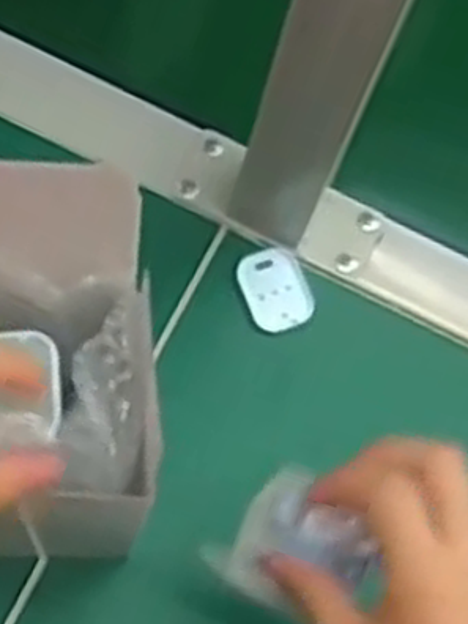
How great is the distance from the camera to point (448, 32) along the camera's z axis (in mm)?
915

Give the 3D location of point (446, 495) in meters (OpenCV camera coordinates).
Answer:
(0.072, 0.063, 0.397)

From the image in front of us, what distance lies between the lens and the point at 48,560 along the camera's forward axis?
0.516 m

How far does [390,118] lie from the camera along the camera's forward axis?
94.9 centimetres

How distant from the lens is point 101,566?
1.697 feet

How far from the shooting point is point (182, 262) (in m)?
0.575

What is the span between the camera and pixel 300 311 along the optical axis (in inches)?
22.41

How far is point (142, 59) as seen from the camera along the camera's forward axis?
0.796m

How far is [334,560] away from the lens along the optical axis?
433mm

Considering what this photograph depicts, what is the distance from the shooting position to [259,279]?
572 millimetres
